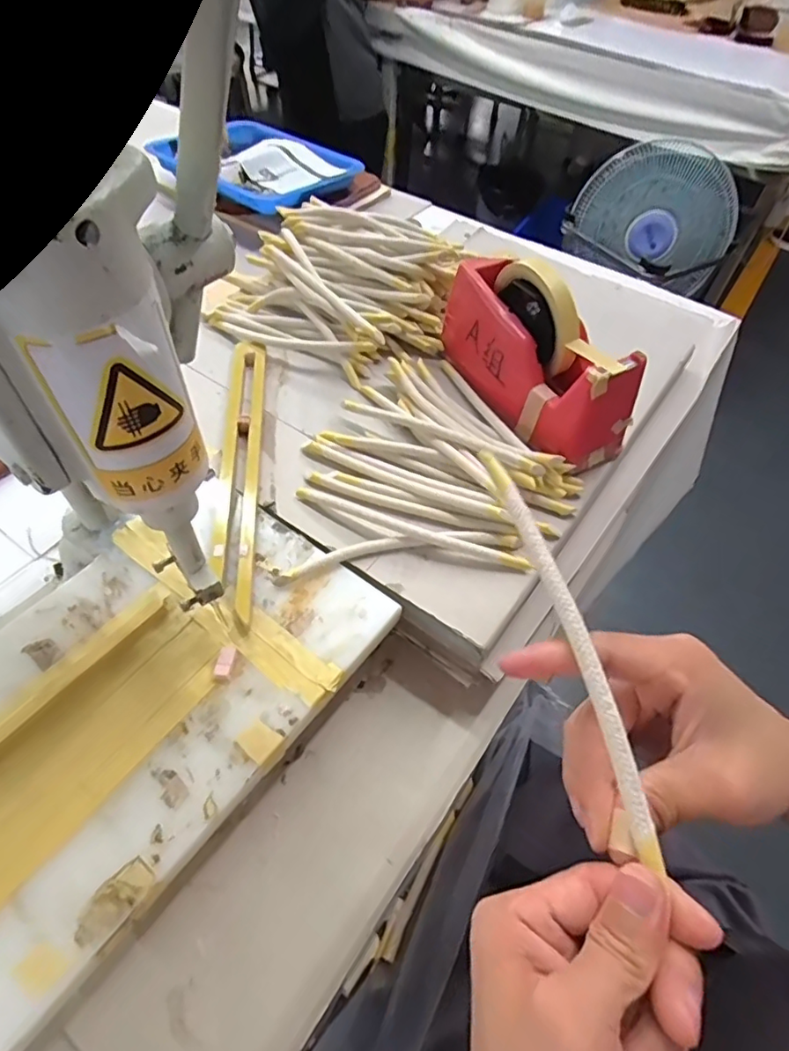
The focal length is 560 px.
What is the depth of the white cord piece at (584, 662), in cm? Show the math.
Edge pixels: (501, 465), (663, 877)
Actual size ≈ 19.7 cm
Apparent size = √((663 − 501)² + (877 − 465)²) = 443 px
Depth = focal length × actual size ÷ apparent size = 560 × 19.7 ÷ 443 = 24.9 cm
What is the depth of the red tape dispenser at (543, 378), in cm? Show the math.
Edge pixels: (454, 277), (624, 437)
Actual size ≈ 20.2 cm
Apparent size = √((624 − 454)² + (437 − 277)²) = 233 px
Depth = focal length × actual size ÷ apparent size = 560 × 20.2 ÷ 233 = 48.5 cm
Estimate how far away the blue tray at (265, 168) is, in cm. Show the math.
Edge pixels: (145, 145), (363, 171)
Actual size ≈ 33.2 cm
Apparent size = √((363 − 145)² + (171 − 145)²) = 220 px
Depth = focal length × actual size ÷ apparent size = 560 × 33.2 ÷ 220 = 84.5 cm
